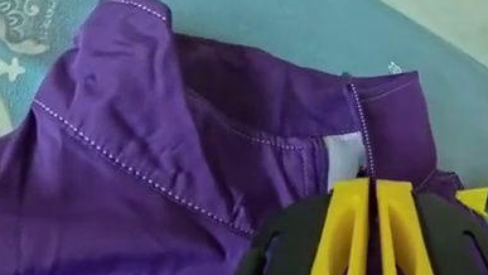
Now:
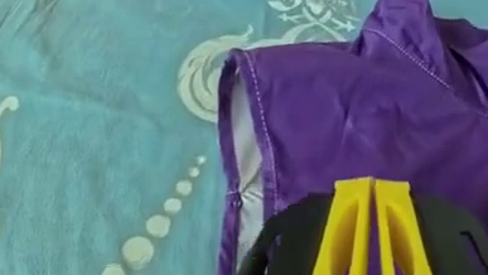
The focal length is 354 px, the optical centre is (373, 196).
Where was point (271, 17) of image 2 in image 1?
out of view
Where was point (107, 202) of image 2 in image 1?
out of view
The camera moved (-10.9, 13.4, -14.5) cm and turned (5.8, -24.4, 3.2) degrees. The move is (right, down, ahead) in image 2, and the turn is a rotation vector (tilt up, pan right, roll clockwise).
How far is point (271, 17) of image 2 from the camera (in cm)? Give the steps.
In image 1: out of view, so can't triangulate
Depth by eye ≈ 32.0 cm
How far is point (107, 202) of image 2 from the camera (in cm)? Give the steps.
In image 1: out of view, so can't triangulate
Depth by eye ≈ 19.2 cm
